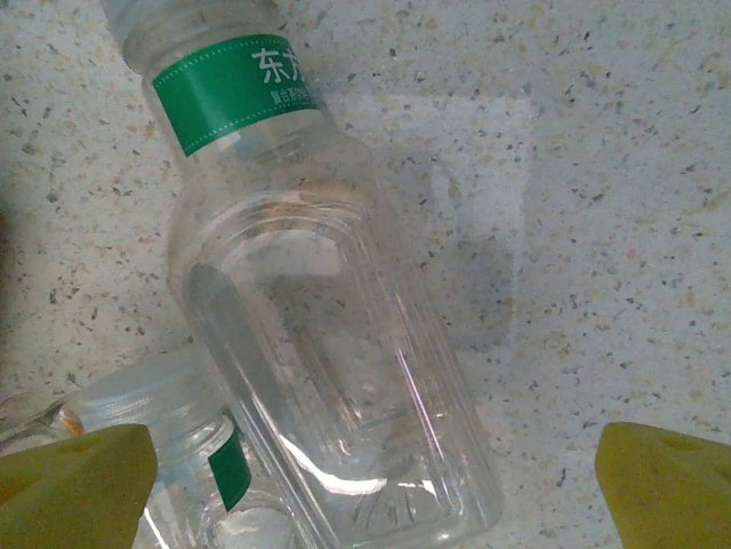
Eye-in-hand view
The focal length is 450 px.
What's the distance to the surface at (51, 407) from the camera position in metres? Round it.
Roughly 0.15m
Report the depth value at the surface at (278, 349). I need it in metres. Round it.
Roughly 0.11m
Give me the direct distance from the surface at (649, 312) to the surface at (681, 34). I need it in metres. Round it.
Roughly 0.09m
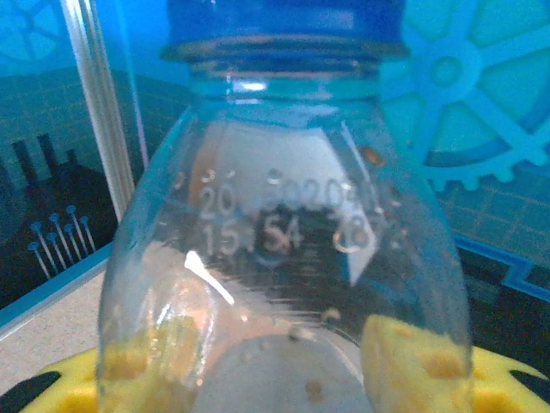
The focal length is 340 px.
What's the distance to the surface at (70, 218) from the camera position in metres? Round it.
Roughly 0.73m
Report the depth value at the surface at (399, 83). I need it in metres. Round it.
Roughly 0.40m
Give me the direct distance from the surface at (101, 387) to the surface at (82, 102). I need it in metres. Round it.
Roughly 0.74m
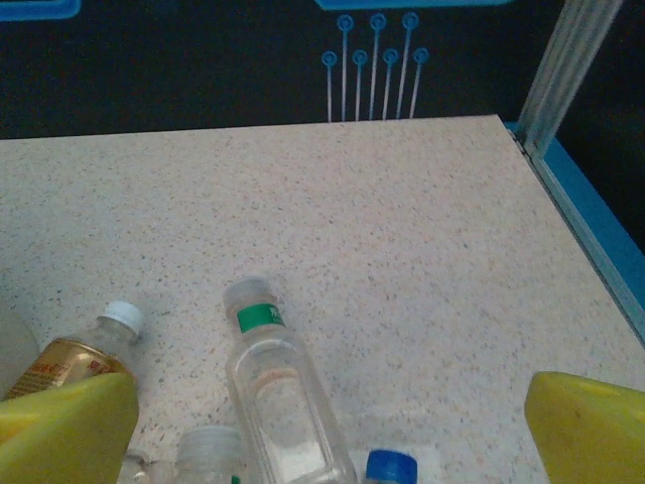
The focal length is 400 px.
What's the distance to the blue side rail located at (595, 232) from the camera position in metres? Round it.
Roughly 0.42m
Report the depth value at the amber bottle located at (71, 363). I need it in metres. Round it.
Roughly 0.25m
Give me the direct distance from the amber bottle located at (71, 363) to the blue side rail located at (595, 232). I need it in metres. Round it.
Roughly 0.49m
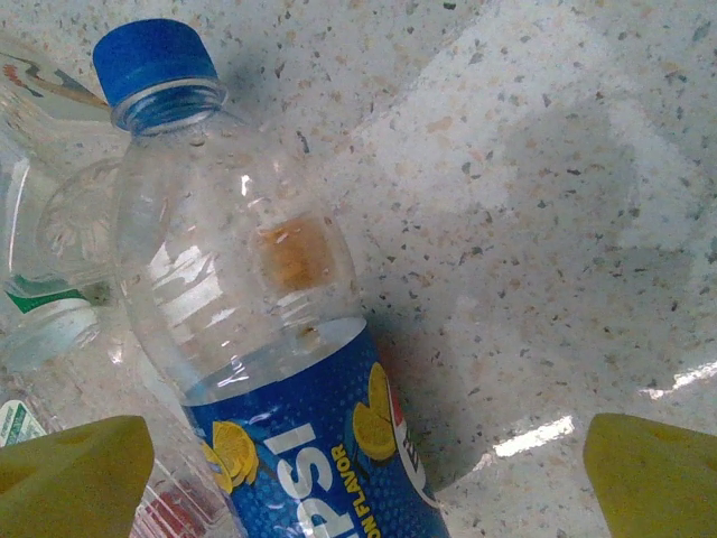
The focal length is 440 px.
What's the distance to the white-capped bottle located at (46, 326) from the camera position in metres? Round it.
Roughly 0.17m
Report the depth value at the Pepsi bottle located at (270, 337). I need it in metres. Round it.
Roughly 0.11m
Give me the direct distance from the white-capped bottle located at (46, 326) to the Pepsi bottle located at (270, 337). I need it in metres. Round it.
Roughly 0.11m
